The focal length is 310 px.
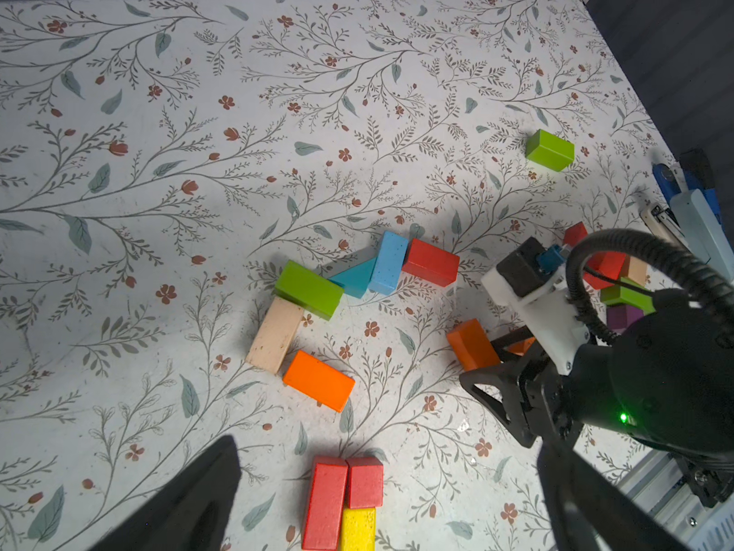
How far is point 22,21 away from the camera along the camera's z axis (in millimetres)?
335

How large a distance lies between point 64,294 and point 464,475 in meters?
0.398

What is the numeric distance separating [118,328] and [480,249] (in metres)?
0.382

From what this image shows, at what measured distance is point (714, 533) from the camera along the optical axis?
348mm

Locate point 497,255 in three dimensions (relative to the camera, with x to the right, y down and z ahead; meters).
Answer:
(0.169, -0.025, 0.388)

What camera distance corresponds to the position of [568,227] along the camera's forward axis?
42.7 cm

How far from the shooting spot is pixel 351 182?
0.370 meters

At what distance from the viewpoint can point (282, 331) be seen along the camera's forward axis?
0.281 metres

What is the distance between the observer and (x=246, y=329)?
0.303 metres

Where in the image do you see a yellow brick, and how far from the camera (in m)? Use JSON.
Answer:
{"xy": [358, 530], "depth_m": 0.253}

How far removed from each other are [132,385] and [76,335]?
2.37 inches

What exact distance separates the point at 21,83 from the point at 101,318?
23.5 cm

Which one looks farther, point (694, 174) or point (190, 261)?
point (694, 174)

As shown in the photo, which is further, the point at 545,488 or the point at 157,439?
the point at 157,439

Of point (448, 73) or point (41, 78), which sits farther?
point (448, 73)

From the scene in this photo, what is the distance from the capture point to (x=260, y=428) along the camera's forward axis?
0.930ft

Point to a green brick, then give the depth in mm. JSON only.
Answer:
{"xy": [309, 289], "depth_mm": 296}

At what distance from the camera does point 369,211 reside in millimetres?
365

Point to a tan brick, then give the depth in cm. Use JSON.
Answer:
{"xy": [274, 341], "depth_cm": 27.8}

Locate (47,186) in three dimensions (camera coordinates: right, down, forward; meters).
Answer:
(-0.289, -0.076, 0.301)

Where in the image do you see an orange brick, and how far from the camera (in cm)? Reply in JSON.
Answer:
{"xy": [318, 379], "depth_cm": 27.7}

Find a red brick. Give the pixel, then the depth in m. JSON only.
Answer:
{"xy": [430, 263], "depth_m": 0.331}
